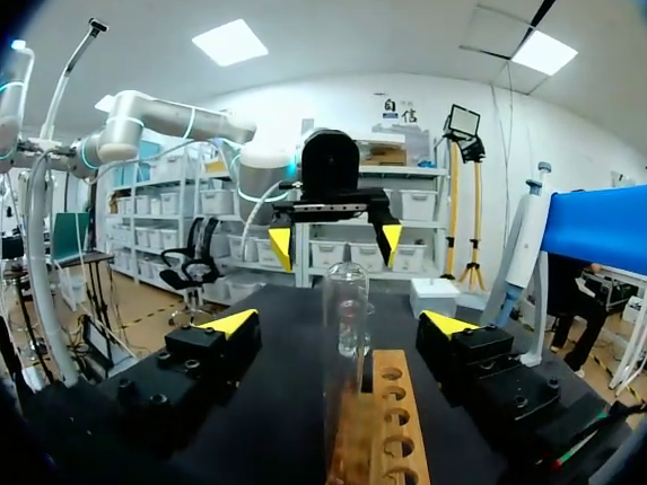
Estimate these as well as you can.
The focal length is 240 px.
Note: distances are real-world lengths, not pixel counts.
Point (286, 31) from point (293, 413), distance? 2.48 metres.
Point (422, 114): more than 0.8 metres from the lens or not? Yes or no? Yes.
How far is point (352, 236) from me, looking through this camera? 2.24 metres.
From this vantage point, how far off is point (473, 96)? 1.88 metres.
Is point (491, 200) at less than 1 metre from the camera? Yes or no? No.
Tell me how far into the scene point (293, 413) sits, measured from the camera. 0.23 metres.
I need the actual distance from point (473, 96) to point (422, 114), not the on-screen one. 0.72 metres.
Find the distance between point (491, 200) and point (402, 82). 1.59 metres.
